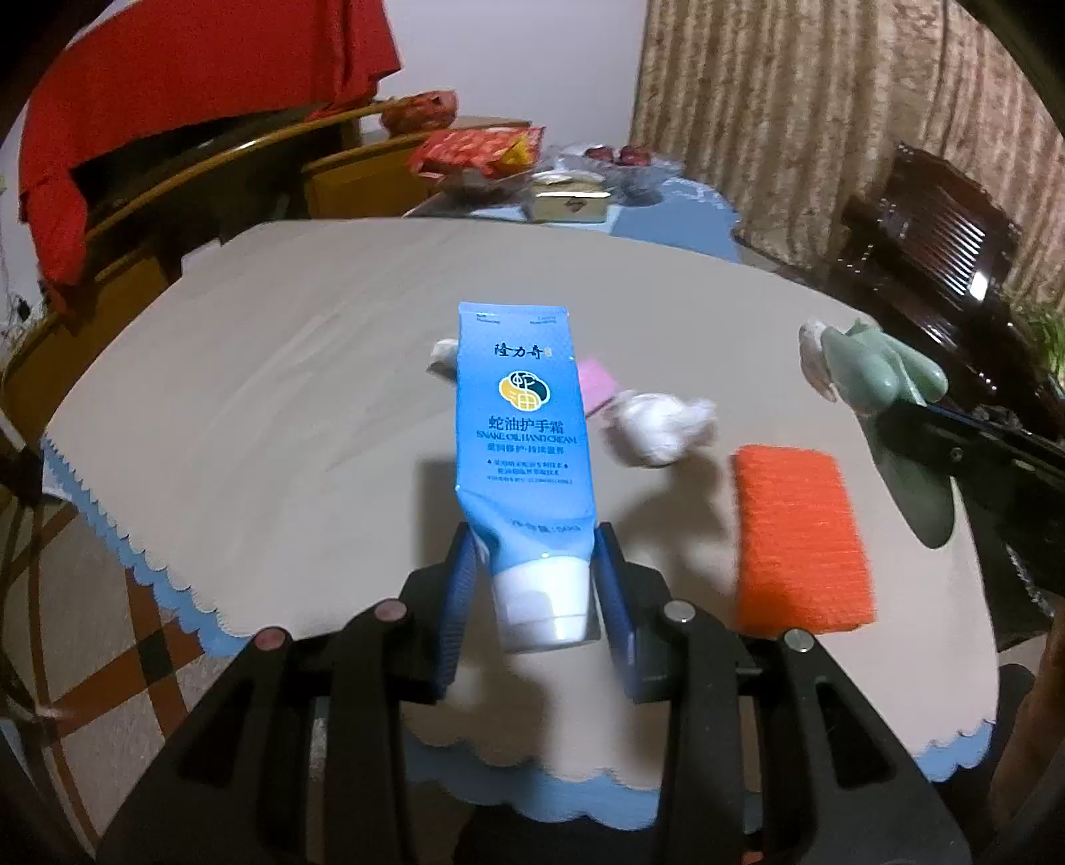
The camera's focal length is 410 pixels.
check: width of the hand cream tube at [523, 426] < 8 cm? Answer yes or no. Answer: yes
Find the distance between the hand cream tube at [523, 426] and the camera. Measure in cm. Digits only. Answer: 13.8
